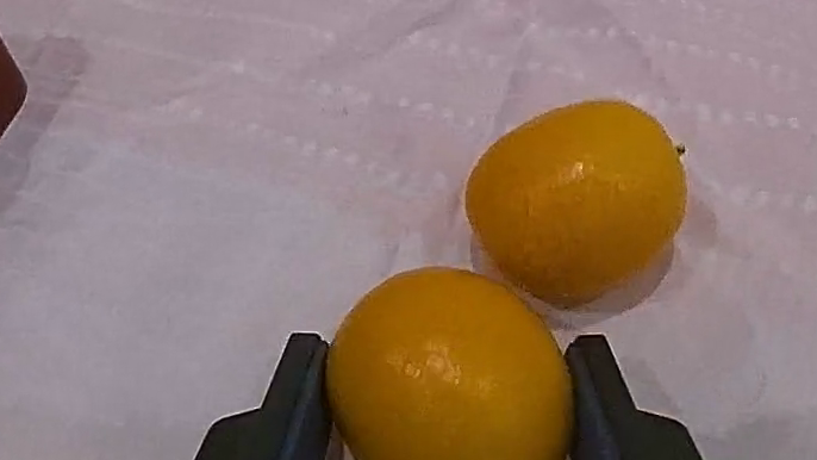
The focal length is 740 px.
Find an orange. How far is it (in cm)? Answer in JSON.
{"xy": [446, 383], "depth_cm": 9.7}
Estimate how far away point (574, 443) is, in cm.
10.4
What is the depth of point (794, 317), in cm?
12.9
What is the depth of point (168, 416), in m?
0.13
